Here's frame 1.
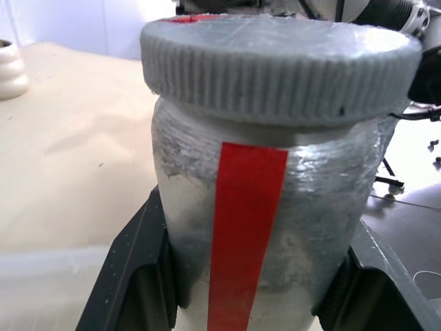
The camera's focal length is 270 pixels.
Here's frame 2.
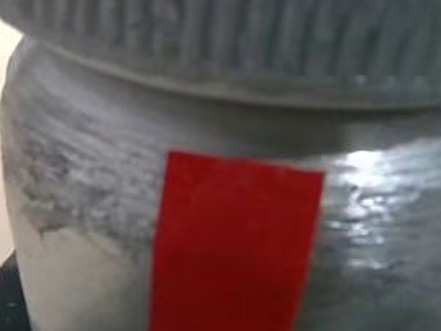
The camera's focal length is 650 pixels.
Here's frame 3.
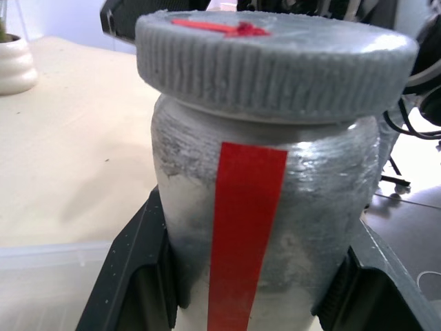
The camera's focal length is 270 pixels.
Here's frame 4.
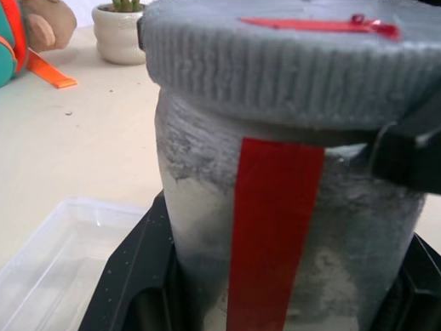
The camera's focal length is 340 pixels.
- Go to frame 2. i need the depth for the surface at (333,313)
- 2.1 inches.
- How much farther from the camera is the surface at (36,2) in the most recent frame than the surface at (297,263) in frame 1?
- 15.9 inches.
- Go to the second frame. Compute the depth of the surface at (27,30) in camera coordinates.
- 2.1 inches.
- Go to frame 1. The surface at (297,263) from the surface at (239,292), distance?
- 0.6 inches.
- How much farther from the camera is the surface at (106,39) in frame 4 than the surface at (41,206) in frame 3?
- 9.4 inches.
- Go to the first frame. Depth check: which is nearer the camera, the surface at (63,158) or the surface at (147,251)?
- The surface at (147,251).
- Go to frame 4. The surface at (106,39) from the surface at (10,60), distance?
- 5.0 inches.
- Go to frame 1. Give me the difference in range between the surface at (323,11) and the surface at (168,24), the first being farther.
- 7.4 inches.
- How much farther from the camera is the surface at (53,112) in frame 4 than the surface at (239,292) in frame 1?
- 12.7 inches.
